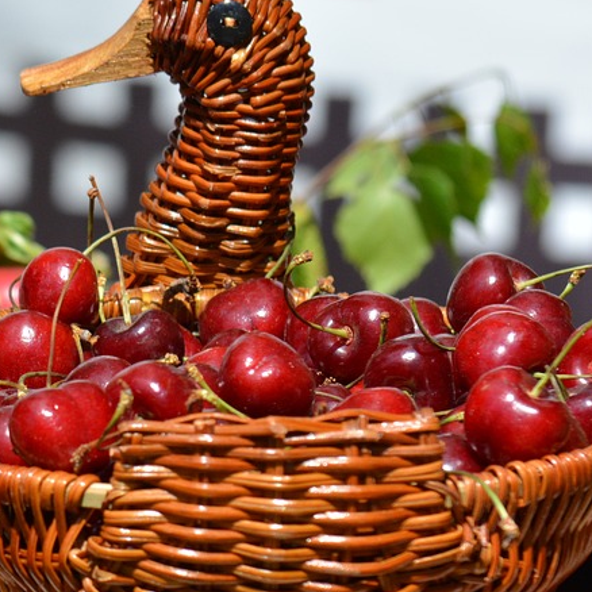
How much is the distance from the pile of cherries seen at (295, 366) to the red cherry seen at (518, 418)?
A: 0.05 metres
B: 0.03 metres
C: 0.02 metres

A: 0.05 metres

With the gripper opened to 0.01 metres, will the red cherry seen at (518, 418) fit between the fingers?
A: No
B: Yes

A: No

